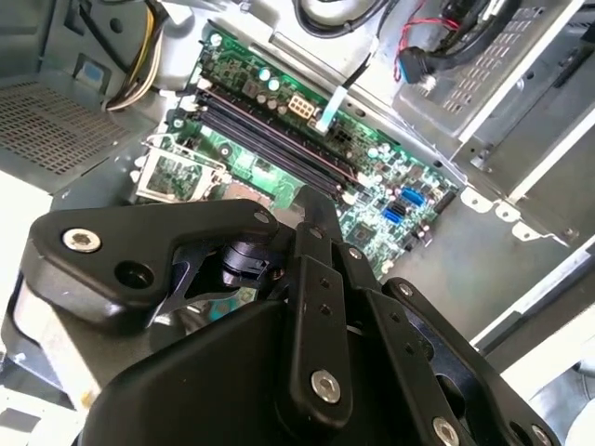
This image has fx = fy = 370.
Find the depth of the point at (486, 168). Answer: 31.8 centimeters
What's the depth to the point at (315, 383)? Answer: 6.2 centimeters
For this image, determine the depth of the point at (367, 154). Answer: 31.0 centimeters
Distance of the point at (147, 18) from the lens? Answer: 26.7 centimeters
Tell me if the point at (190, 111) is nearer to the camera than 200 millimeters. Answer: no
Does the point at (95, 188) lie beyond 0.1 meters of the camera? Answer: yes
